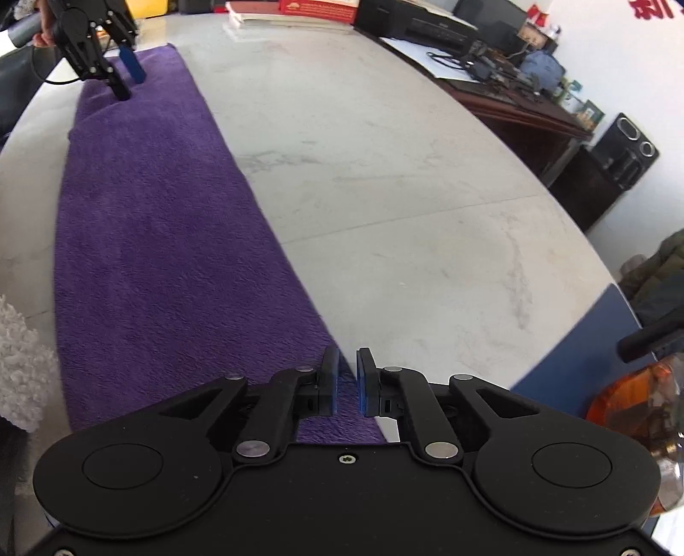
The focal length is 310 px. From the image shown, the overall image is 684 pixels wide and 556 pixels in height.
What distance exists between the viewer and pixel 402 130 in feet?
1.12

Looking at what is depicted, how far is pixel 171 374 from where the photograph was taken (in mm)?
133

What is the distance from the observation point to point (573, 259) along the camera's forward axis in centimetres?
30.3

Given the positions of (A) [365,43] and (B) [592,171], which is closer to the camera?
(A) [365,43]

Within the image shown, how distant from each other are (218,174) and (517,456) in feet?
0.78

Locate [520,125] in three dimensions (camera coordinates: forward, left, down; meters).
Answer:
(0.846, -0.572, -0.495)

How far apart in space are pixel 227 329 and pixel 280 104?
26.3 centimetres

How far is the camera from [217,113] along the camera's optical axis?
0.27 metres

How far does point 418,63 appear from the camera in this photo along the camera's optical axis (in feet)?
2.04

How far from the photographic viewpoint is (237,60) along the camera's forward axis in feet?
1.19

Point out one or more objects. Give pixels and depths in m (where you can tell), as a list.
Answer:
- pale marble table [406, 180]: 0.281 m
- purple towel [149, 235]: 0.171 m
- dark blue mat [577, 364]: 0.217 m
- fluffy white sleeve [21, 367]

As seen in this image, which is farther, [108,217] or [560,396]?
[560,396]

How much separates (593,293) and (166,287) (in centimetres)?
40.0

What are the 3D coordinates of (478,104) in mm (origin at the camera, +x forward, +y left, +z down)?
(660, -327, -427)

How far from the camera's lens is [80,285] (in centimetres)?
14.0

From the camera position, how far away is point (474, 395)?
7.5cm

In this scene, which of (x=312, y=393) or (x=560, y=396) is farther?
(x=560, y=396)

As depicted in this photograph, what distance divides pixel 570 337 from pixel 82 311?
365 mm
